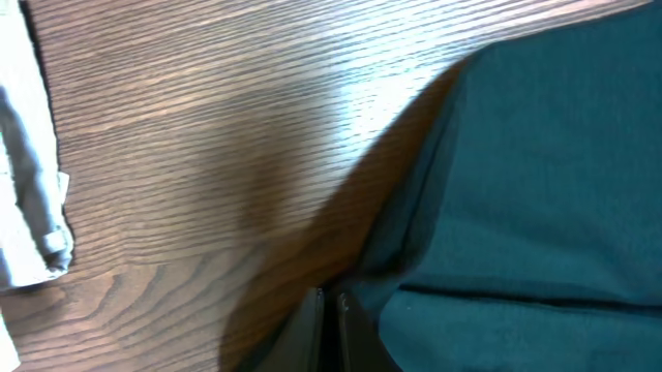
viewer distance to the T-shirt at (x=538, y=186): 199 mm.
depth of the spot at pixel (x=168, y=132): 201 mm.
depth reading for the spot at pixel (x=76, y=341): 226 mm.
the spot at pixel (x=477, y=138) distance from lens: 197 mm.
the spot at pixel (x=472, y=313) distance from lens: 209 mm.
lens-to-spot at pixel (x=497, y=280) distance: 207 mm.
